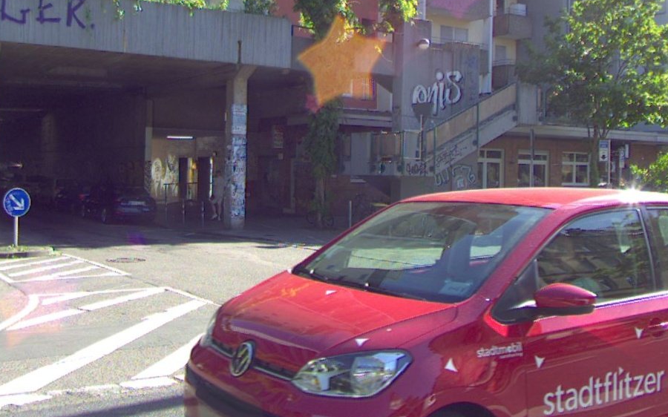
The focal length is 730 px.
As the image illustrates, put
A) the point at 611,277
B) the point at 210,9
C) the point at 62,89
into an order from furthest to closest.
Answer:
the point at 62,89 → the point at 210,9 → the point at 611,277

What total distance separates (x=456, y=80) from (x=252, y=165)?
32.8ft

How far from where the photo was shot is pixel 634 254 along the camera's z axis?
4568 mm

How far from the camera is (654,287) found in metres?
4.33

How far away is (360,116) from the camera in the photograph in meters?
28.8

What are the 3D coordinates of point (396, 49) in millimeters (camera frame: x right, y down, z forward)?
(2000, -5072, 24473)

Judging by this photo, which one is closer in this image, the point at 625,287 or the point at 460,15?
the point at 625,287

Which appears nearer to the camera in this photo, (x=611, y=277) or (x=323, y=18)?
(x=611, y=277)

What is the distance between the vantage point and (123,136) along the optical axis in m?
30.3

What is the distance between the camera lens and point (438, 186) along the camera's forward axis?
2581 cm

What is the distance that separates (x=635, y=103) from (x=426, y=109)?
879 centimetres

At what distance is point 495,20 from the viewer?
42981 mm

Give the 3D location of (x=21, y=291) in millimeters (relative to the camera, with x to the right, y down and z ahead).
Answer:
(-4183, 1083, 9399)

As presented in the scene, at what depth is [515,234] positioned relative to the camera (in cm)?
533

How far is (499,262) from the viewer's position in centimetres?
533

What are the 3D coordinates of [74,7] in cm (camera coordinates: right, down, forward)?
(-684, -511, 1836)

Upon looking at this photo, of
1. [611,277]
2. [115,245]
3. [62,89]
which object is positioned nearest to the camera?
[611,277]

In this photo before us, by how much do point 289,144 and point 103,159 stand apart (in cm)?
923

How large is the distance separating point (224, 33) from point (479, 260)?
17130 mm

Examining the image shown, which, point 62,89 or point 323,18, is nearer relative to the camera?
point 323,18

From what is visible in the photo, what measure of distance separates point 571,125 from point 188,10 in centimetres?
2062

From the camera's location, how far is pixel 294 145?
29.2 meters

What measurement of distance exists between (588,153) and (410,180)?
31.1 feet
